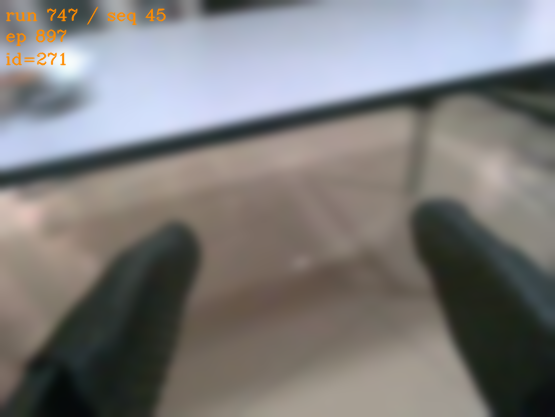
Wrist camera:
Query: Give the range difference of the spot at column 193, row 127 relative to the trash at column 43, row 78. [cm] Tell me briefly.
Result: -6.8 cm.
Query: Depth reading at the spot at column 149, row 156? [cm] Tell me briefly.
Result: I'd estimate 33.1 cm.
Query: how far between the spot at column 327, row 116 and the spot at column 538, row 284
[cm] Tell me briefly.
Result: They're about 31.1 cm apart.
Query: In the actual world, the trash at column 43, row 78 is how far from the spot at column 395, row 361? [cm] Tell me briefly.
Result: Roughly 83.4 cm.
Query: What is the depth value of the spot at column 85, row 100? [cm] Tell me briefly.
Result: It's about 40.8 cm away.
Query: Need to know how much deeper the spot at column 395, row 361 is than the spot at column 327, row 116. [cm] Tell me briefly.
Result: About 45.3 cm.
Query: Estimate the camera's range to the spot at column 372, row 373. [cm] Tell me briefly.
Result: Close to 79.7 cm.
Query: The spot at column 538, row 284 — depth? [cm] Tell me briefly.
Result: It's 6.4 cm away.
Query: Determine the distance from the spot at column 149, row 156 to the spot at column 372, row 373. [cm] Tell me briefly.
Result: It comes to 70.9 cm.
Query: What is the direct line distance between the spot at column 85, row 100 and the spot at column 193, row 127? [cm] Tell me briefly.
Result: It's about 16.8 cm.
